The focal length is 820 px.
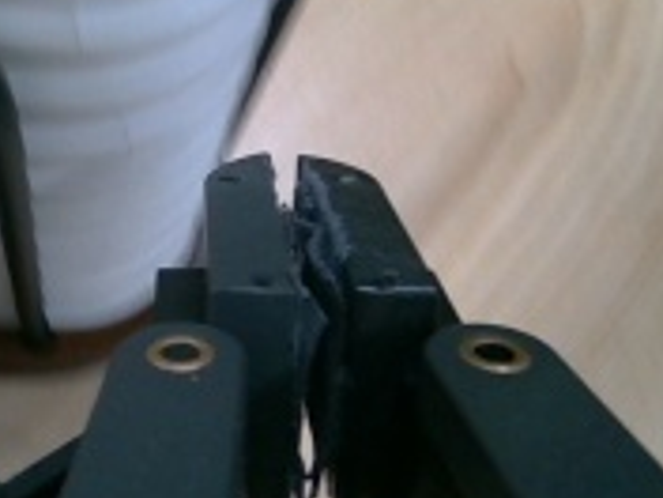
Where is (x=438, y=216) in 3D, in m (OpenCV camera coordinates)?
(0.033, -0.010, 0.269)

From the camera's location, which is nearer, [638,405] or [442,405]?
[442,405]

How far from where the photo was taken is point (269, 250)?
0.286 feet

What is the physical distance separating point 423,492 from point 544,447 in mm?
24

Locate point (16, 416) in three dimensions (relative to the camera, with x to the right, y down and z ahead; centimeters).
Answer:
(-8.0, 4.3, 20.0)

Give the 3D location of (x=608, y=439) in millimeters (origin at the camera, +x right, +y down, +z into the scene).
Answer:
(20, 14, 65)

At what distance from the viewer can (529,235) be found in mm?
277

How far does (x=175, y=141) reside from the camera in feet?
0.502

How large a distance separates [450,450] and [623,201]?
0.244 metres

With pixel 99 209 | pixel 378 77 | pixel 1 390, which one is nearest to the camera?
pixel 99 209

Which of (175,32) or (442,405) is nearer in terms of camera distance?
(442,405)

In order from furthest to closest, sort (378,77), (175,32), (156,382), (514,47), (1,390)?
(514,47)
(378,77)
(1,390)
(175,32)
(156,382)

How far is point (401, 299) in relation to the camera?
0.082 meters

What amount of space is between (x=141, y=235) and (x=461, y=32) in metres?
0.178

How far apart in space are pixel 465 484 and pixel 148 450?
25mm

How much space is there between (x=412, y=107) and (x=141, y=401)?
232 millimetres

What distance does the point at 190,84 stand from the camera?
139 millimetres

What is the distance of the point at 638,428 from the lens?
257 millimetres

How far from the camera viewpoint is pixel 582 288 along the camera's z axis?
0.274m

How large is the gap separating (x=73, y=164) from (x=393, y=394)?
3.15 inches

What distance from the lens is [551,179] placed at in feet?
0.953

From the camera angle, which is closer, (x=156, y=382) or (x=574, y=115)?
(x=156, y=382)

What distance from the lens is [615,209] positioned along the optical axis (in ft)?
0.963
